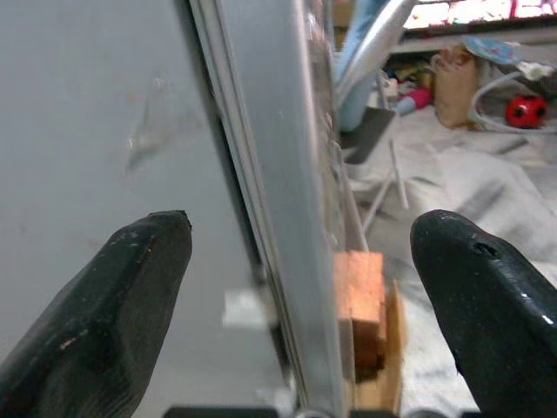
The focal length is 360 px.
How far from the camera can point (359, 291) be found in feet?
2.806

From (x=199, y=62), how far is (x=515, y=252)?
0.477ft

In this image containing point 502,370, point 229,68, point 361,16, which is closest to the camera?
point 502,370

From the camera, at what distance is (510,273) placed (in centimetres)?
6.5

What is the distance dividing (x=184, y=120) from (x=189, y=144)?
0.49 inches

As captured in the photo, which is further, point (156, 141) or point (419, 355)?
point (419, 355)

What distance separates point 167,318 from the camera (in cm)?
8.6

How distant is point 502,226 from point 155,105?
125.8cm

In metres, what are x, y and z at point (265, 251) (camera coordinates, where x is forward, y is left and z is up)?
(0.219, 0.009, -0.027)

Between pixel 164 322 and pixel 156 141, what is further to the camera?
pixel 156 141

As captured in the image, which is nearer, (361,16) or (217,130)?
(217,130)

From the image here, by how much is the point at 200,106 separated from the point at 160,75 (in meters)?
0.023

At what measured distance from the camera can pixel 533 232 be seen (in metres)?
1.119

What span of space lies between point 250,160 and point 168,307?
110mm

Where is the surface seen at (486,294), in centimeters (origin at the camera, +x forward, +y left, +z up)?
(6.9, -4.0, -1.7)

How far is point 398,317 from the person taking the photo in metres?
0.956

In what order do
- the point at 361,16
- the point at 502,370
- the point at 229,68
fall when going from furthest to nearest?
1. the point at 361,16
2. the point at 229,68
3. the point at 502,370

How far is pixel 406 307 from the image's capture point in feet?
3.247

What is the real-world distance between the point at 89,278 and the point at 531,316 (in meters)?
0.077

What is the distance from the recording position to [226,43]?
153mm

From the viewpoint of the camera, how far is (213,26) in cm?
14.9

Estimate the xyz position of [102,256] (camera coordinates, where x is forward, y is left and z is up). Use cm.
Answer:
(7.0, 3.5, -1.0)

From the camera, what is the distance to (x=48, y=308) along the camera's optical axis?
0.061 m
